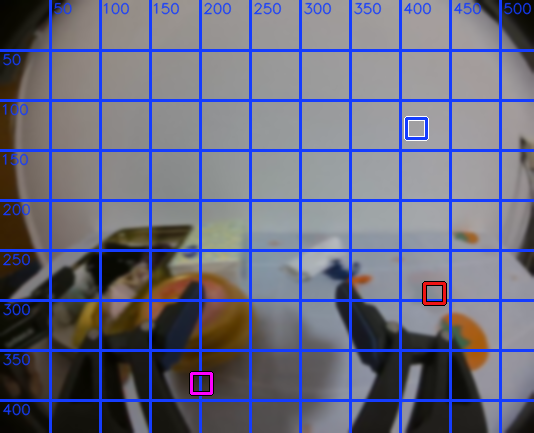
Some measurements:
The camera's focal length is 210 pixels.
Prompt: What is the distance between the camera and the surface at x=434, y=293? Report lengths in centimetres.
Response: 20.4cm

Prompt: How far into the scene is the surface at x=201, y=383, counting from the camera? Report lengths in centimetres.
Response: 13.7cm

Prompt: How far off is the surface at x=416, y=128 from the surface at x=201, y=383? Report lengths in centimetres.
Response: 48.9cm

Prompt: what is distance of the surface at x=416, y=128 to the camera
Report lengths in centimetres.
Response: 27.4cm

